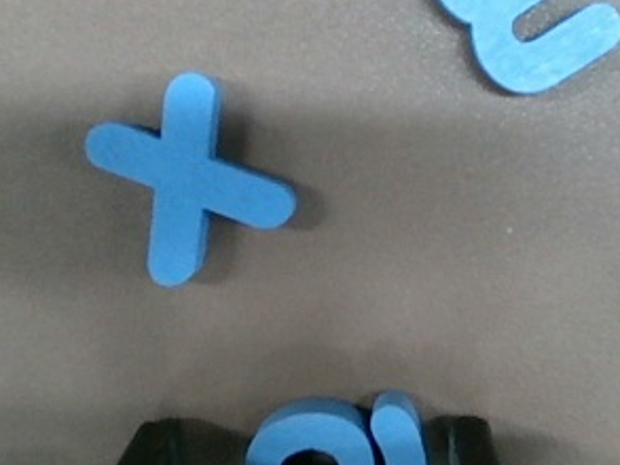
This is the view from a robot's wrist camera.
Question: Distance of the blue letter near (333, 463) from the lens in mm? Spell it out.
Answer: one hundred fifty-eight millimetres

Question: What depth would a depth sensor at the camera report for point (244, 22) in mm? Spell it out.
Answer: one hundred forty-five millimetres

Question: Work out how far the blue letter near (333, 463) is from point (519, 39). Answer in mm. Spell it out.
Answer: eighty-six millimetres

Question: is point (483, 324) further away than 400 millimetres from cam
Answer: no

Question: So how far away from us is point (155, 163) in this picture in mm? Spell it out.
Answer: one hundred forty-four millimetres

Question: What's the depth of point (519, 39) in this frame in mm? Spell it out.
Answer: one hundred forty-one millimetres

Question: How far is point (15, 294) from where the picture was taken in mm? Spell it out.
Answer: one hundred fifty-eight millimetres

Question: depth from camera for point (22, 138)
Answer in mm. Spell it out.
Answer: one hundred fifty-two millimetres

